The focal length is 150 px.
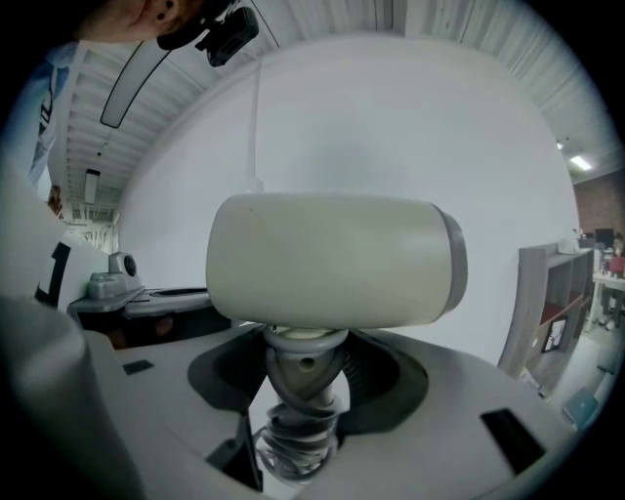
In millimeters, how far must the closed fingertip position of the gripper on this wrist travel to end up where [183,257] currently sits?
880

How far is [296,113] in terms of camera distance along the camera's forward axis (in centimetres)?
46.6

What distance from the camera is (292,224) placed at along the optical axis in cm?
5.5

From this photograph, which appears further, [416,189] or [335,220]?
[416,189]

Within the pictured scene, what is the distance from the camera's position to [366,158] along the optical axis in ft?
1.330

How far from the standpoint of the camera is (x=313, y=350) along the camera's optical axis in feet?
0.214

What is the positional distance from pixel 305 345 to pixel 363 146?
537mm

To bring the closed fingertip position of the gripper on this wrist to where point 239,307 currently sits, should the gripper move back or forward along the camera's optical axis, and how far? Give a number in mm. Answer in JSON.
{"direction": "back", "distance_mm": 49}

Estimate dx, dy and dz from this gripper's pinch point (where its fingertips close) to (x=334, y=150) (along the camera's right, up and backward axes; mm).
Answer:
(79, 381, -325)

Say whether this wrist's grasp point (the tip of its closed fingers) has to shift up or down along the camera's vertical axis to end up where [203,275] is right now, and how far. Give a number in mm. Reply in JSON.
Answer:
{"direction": "down", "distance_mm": 69}

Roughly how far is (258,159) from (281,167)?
4.81 inches

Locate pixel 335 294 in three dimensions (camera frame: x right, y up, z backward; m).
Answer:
(0.008, -0.016, -0.053)

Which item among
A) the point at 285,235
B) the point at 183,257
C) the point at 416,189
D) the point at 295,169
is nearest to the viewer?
the point at 285,235

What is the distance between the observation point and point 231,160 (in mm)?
546

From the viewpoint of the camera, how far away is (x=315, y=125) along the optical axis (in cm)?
44.7

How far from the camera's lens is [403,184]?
37.8cm

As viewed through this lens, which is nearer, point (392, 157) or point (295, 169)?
point (392, 157)

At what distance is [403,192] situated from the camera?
14.93 inches

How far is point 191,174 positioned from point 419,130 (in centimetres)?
106.5

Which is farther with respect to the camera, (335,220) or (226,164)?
(226,164)

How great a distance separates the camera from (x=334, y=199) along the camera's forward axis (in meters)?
0.062

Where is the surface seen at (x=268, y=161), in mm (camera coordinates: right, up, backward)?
(-169, 334, -498)

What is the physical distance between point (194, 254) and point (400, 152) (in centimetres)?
95.0

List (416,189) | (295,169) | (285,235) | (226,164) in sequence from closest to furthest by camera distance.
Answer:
(285,235) → (416,189) → (295,169) → (226,164)

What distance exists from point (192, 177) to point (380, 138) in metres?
0.903

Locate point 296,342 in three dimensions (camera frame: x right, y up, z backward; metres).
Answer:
(-0.008, -0.046, -0.067)
